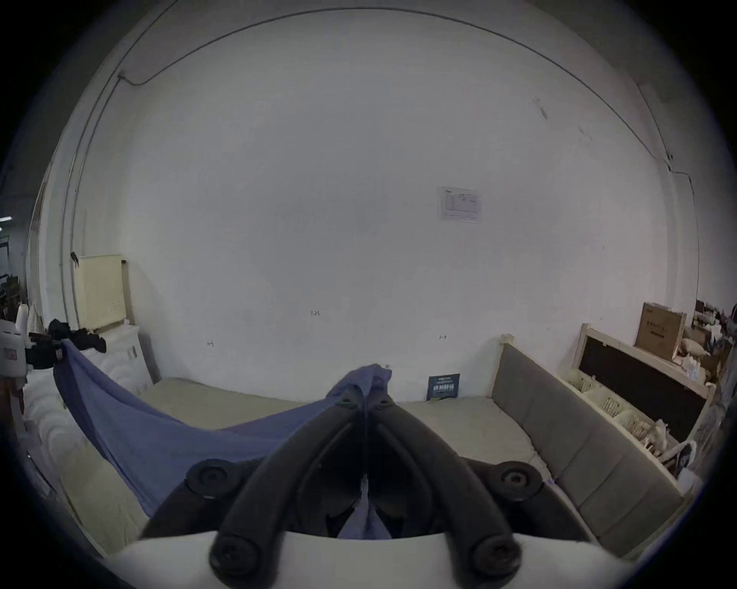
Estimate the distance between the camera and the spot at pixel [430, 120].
~821 mm.
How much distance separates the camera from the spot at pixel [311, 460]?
~54 mm.
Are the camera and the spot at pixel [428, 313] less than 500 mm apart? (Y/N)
N.
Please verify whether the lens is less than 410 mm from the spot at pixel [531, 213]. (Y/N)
N.
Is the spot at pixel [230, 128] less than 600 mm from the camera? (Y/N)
N.
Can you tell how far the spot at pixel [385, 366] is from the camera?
~1014 mm.
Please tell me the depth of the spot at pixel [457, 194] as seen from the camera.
~889 mm.
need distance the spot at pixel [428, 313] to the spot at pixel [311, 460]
~968 mm.
